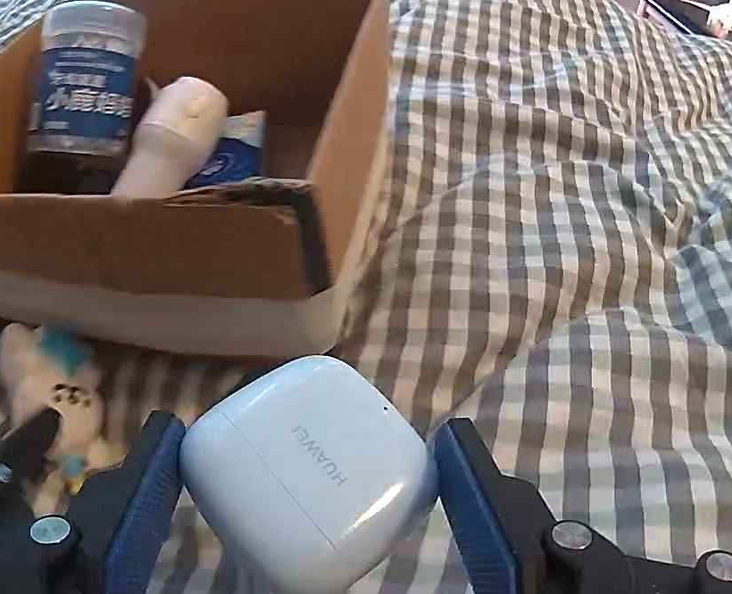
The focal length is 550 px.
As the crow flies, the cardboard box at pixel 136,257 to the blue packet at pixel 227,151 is 5.3 inches.
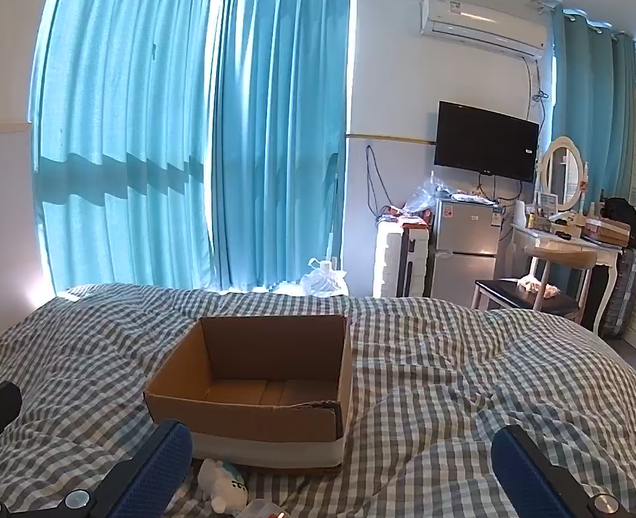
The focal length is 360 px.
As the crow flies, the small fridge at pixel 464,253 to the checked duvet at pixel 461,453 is 72.5 inches.
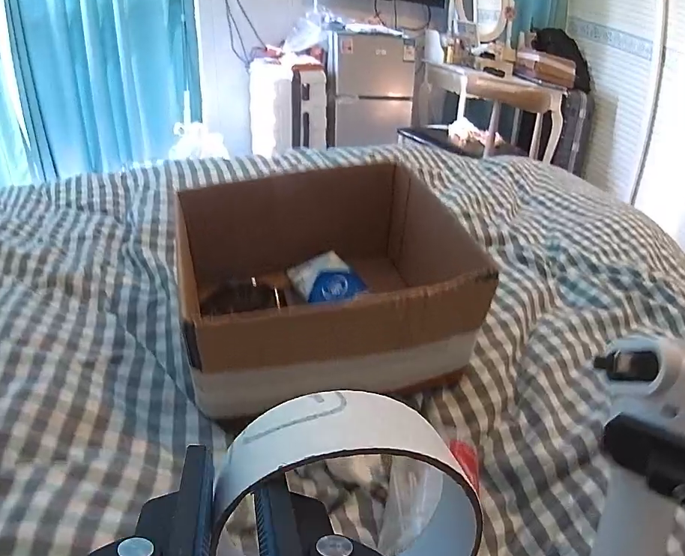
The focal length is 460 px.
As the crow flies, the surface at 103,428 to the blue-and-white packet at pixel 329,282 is 9.2 inches.
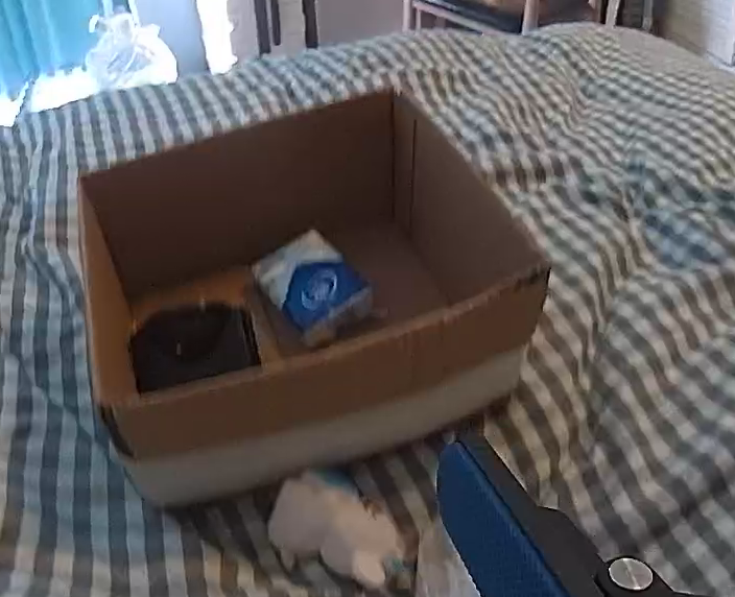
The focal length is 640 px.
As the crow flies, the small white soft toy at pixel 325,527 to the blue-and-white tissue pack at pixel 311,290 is 6.3 inches.
